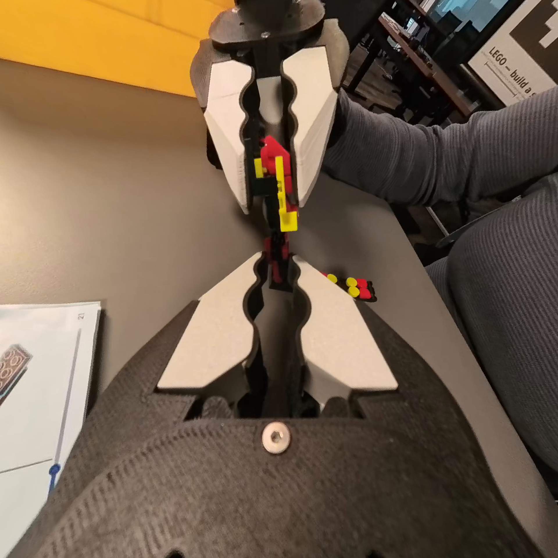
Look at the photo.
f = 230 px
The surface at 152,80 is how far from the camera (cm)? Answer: 21.5 cm
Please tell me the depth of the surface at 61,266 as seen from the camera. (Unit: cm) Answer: 12.6 cm
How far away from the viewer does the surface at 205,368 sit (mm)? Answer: 68 mm
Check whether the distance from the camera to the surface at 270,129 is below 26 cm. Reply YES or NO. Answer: YES
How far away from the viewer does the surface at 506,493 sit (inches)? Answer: 7.7 in
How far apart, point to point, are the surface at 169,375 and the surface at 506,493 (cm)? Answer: 29.6 cm
